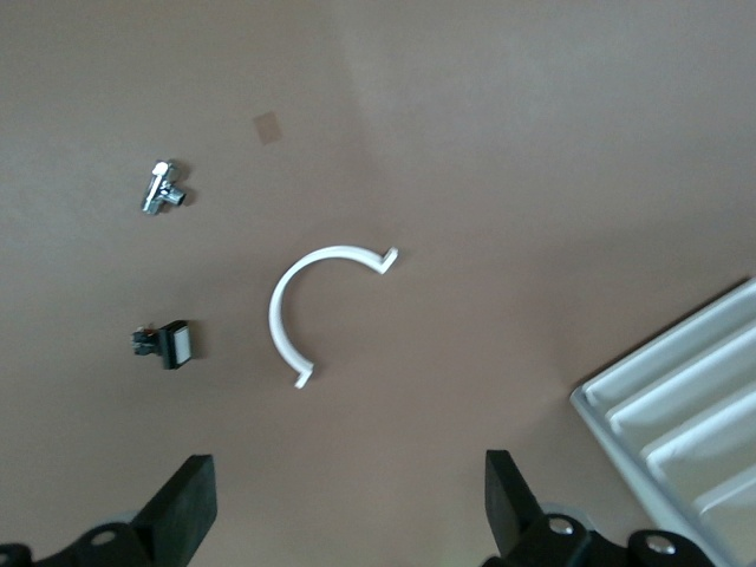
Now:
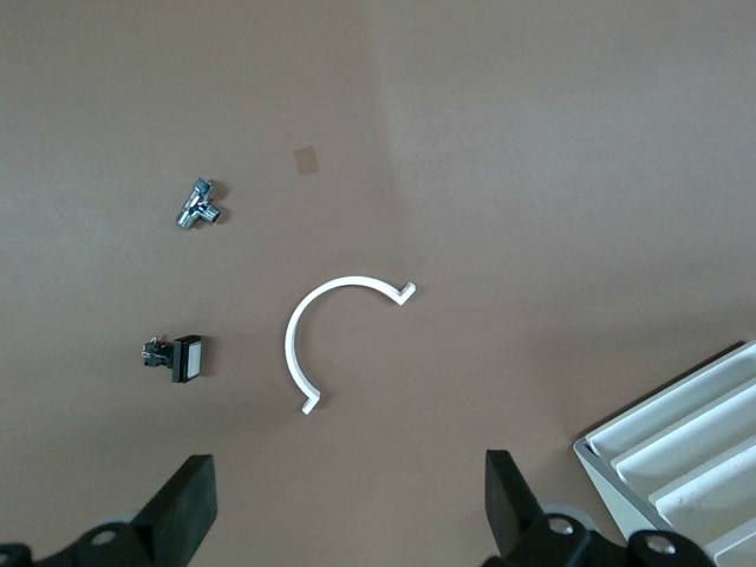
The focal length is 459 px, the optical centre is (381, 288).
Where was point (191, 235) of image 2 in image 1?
[159, 220]
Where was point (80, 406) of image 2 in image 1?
[81, 398]
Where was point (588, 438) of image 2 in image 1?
[586, 388]
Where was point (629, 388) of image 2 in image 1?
[627, 334]
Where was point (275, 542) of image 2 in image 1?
[286, 506]
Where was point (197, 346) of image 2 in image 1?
[184, 332]
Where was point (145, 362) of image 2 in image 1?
[135, 351]
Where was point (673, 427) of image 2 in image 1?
[671, 374]
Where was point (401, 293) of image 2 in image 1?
[383, 260]
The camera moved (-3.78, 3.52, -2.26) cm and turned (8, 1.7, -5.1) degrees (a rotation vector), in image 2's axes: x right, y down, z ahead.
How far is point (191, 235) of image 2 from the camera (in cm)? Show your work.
Match in image 1: (159, 220)
Lens distortion: small
Without the rotation = (159, 220) rotated by (-8, -1.7, 5.1) degrees = (149, 264)
Disparity in x = 149 - 191 = -42 px
Pixels from centre = 149 - 381 = -232 px
Depth = (focal length · move right - pixels from centre · move ahead) / disparity = (459 · (-3.78) - (-232) · (-2.26)) / (-42) = (-1735.02 - 524.32) / (-42) = -2259.34 / (-42) = 53.8 cm
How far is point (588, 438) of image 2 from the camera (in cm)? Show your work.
Match in image 1: (586, 388)
Lens distortion: small
Without the rotation = (586, 388) rotated by (-8, -1.7, 5.1) degrees = (566, 474)
Disparity in y = 474 - 438 = 36 px
Pixels from centre = 474 - 288 = 186 px
Depth = (focal length · move down - pixels from centre · move ahead) / disparity = (459 · 3.52 - 186 · (-2.26)) / 36 = (1615.68 - (-420.36)) / 36 = 2036.04 / 36 = 56.6 cm
